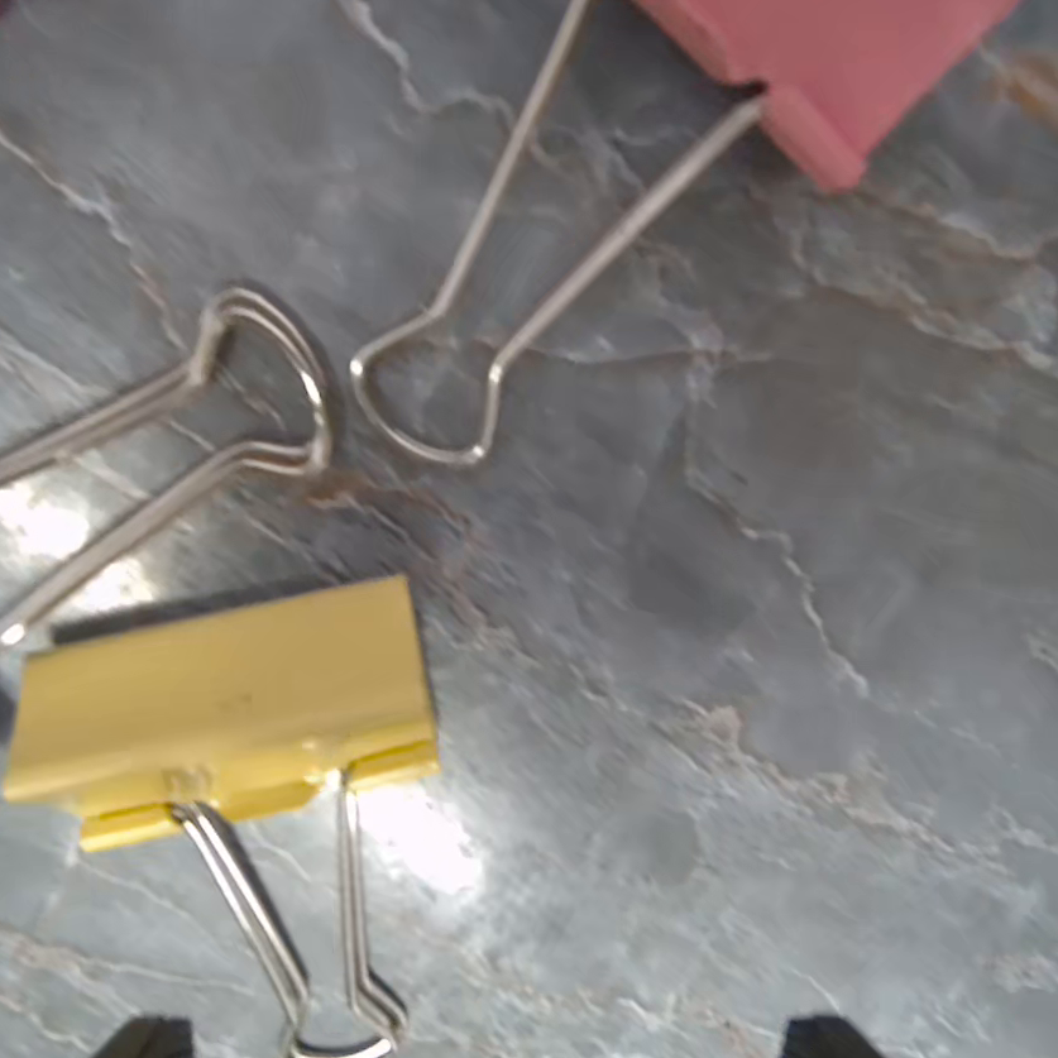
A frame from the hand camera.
<question>I'd like the distance from the camera to the yellow clip at column 221, row 708. Tell me briefly.</question>
<answer>The yellow clip at column 221, row 708 has a depth from the camera of 4.1 in.</answer>
<question>gripper aperture needed for the yellow clip at column 221, row 708? Tell me briefly.</question>
<answer>The true width of the yellow clip at column 221, row 708 is 1.0 in.</answer>
<question>Give the true size of the yellow clip at column 221, row 708 along its longest axis. Tell me briefly.</question>
<answer>The real-world length of the yellow clip at column 221, row 708 comes to approximately 2.0 in.</answer>
